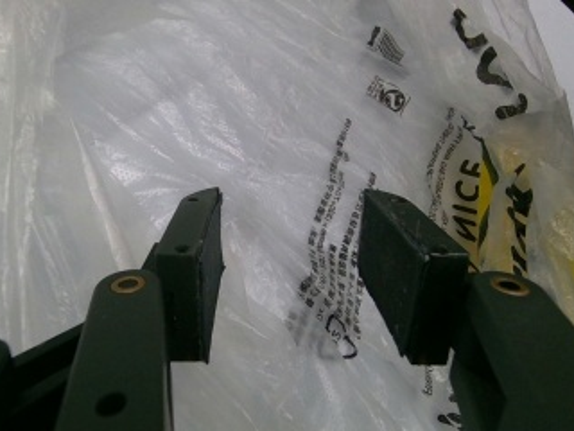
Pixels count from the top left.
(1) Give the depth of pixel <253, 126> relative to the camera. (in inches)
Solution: roughly 6.1 in
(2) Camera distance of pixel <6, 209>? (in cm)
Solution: roughly 10.3 cm
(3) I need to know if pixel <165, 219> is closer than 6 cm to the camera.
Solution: no
